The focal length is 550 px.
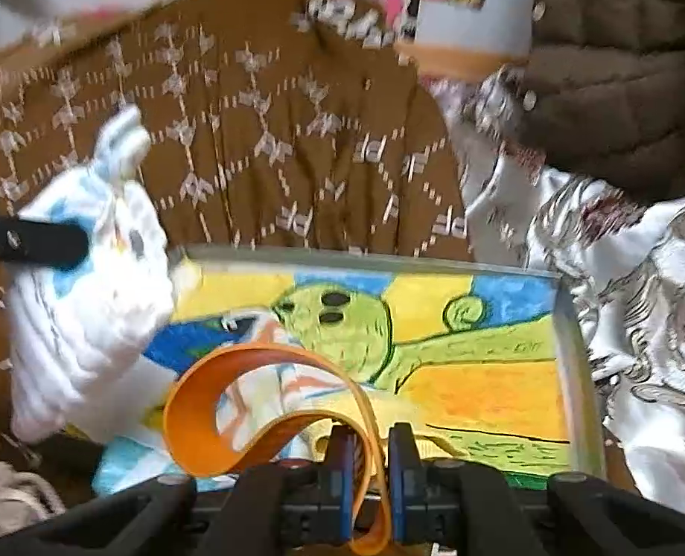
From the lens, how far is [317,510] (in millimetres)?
93

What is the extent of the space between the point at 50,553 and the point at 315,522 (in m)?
0.049

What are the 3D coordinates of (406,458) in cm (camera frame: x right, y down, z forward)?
(1.3, 3.8, 11.1)

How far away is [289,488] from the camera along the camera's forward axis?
98mm

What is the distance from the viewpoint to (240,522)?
7.7 cm

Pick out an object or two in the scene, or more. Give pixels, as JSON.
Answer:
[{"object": "curled orange strap", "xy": [257, 402]}, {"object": "brown quilted jacket", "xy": [674, 7]}, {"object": "painting", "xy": [450, 333]}]

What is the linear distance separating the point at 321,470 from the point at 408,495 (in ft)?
0.067

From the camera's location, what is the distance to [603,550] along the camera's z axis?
60 mm

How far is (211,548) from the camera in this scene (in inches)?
2.66

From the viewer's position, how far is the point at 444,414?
37.5cm

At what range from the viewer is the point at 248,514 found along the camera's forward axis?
80mm

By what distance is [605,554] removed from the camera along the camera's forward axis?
59mm

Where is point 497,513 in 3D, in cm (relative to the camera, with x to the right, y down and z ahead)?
(2.4, 3.7, 7.9)
